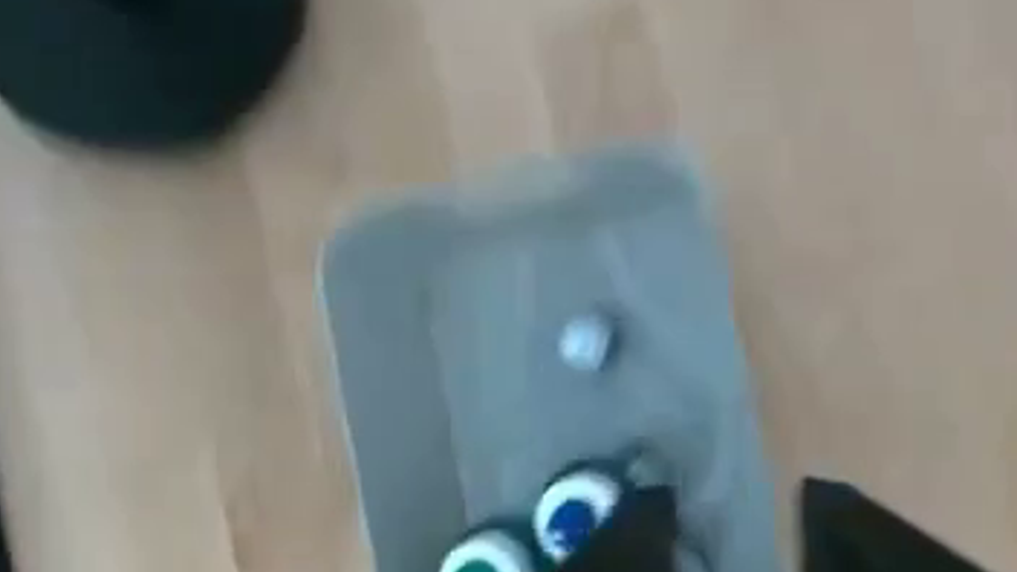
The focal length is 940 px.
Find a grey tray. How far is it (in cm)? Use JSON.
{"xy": [466, 264], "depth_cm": 39.8}
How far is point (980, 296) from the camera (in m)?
0.368
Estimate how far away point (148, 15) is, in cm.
39.7
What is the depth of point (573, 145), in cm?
39.5
